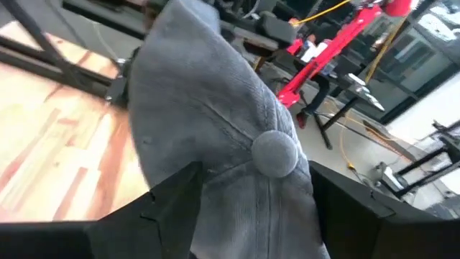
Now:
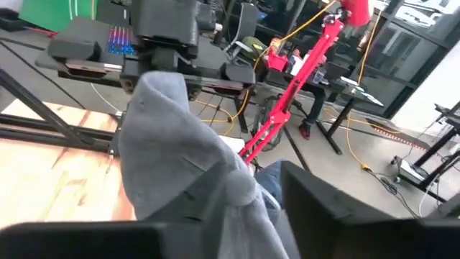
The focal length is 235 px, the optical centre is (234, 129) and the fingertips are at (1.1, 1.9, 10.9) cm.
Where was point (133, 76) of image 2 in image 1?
[158, 5]
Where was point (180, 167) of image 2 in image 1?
[198, 113]
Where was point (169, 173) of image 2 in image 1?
[185, 119]
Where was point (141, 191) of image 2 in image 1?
[148, 136]
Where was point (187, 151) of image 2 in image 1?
[209, 94]
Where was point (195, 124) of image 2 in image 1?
[226, 58]
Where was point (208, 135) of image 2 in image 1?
[242, 75]
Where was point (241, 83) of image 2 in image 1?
[276, 42]
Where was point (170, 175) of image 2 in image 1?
[185, 122]
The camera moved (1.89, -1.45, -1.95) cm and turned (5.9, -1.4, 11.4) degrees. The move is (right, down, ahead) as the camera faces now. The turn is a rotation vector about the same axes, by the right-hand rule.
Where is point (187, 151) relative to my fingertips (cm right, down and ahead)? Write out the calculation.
Same point in image 1: (209, 94)
Lens distortion: small
With the camera's turn undone = (209, 94) rotated by (-5.9, 1.4, -11.4) degrees = (211, 123)
Disparity in y = 123 − 151 = -28 px
Pixels from centre = 123 − 129 = -6 px
Depth = (focal length × move down − pixels from centre × move ahead) / disparity = (235 × (-1.45) − (-6) × (-1.95)) / (-28) = (-340.75 − 11.7) / (-28) = -352.45 / (-28) = 12.6 cm
Right of the camera = (x − centre x) × depth / focal length = (187 − 234) × 12.6 / 235 = -2.5 cm
Down from the camera = (y − centre y) × depth / focal length = (151 − 129) × 12.6 / 235 = 1.2 cm
From the fingertips = (right, down, depth) − fingertips = (-2.5, 1.2, 12.6) − (1.1, 1.9, 10.9) = (-3.6, -0.7, 1.7) cm
Would closing now pinch that exact spot? no
